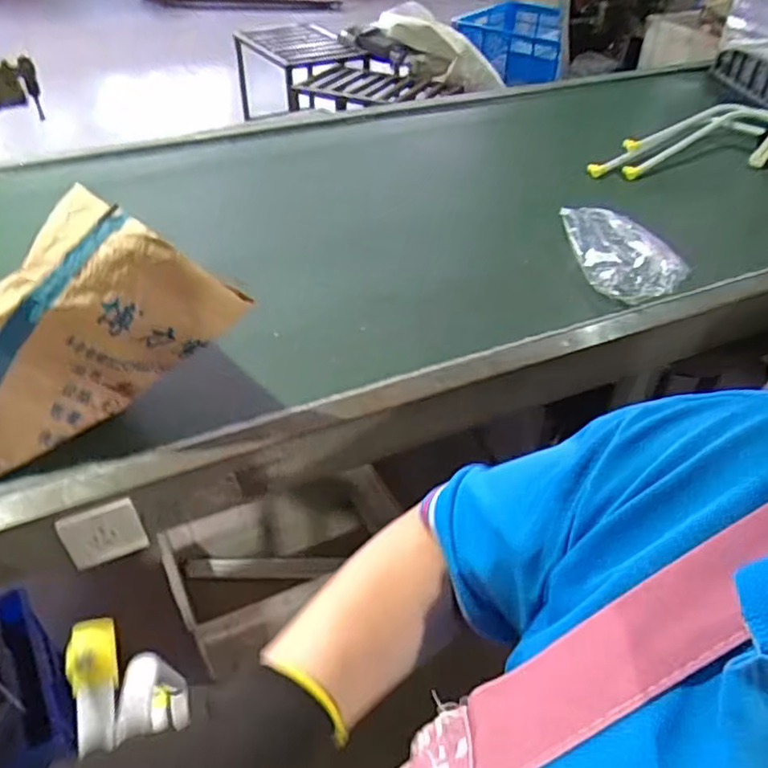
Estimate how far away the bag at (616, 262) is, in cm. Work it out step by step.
Edges: (559, 209), (674, 291)
Physical span ~ 25.3 cm
Span in the image = sqrt((674 - 559)**2 + (291 - 209)**2) = 141 px
Focal length ~ 640 px
Distance = focal length * physical span / span in the image = 640 * 25.3 / 141 = 114.8 cm
